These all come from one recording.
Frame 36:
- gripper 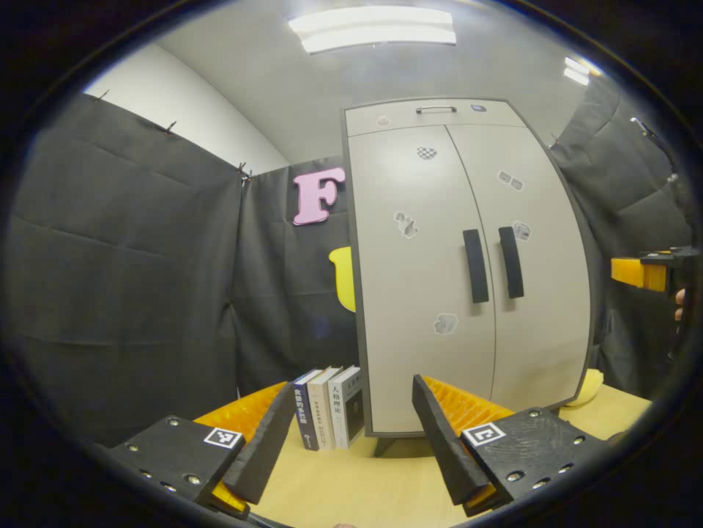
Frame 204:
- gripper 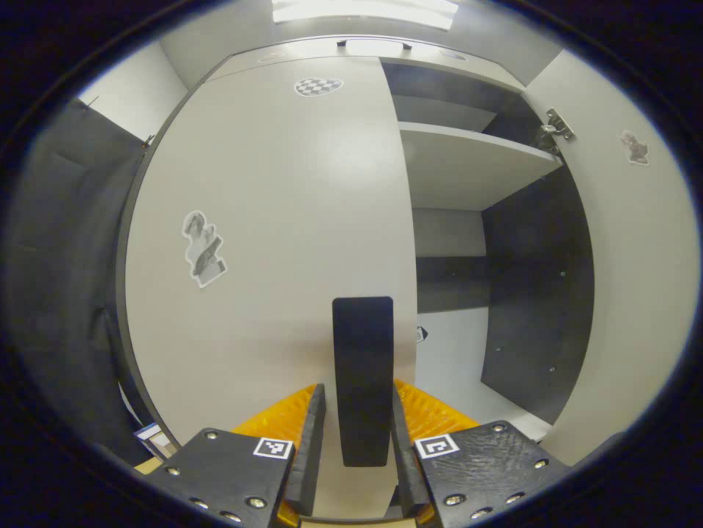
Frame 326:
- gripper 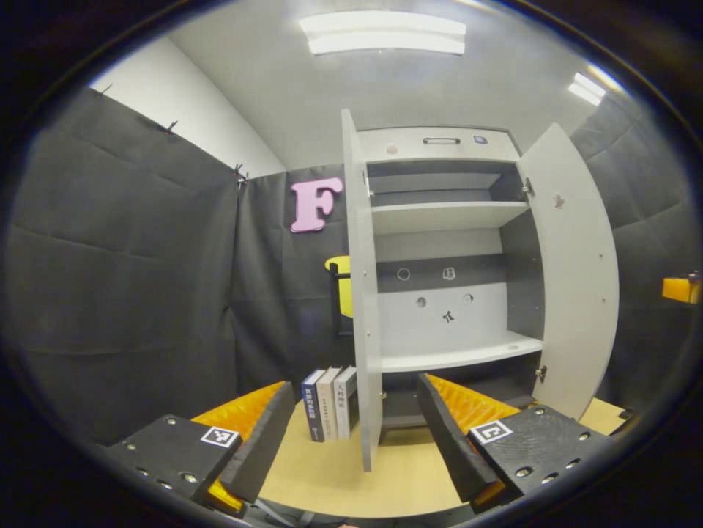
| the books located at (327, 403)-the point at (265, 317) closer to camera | books located at (327, 403) |
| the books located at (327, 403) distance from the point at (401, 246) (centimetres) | 66.1 |
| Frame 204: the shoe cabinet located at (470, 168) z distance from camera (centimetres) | 27.4 |
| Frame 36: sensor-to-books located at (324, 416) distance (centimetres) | 49.1 |
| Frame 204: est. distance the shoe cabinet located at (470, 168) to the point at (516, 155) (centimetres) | 7.5 |
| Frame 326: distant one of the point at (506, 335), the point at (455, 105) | point at (455, 105) |
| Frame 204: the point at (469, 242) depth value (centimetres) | 46.5 |
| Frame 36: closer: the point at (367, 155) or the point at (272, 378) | point at (367, 155) |
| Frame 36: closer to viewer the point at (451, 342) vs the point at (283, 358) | point at (451, 342) |
